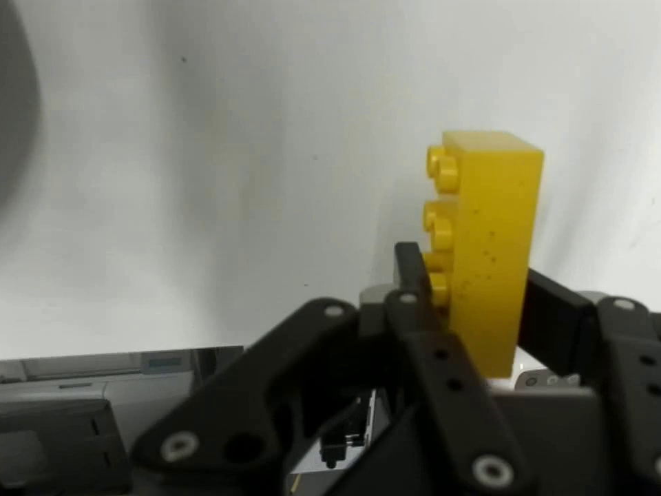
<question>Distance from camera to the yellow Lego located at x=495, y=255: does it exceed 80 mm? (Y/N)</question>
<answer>Y</answer>
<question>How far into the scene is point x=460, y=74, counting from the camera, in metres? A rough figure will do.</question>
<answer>about 0.20 m</answer>
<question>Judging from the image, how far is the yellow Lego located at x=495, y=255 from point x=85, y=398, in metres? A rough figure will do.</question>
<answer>about 1.01 m</answer>
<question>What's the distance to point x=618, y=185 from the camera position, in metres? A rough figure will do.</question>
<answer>about 0.23 m</answer>
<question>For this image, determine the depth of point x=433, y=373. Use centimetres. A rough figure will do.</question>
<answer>about 9 cm</answer>
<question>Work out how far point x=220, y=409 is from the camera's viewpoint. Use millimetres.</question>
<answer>about 89 mm</answer>
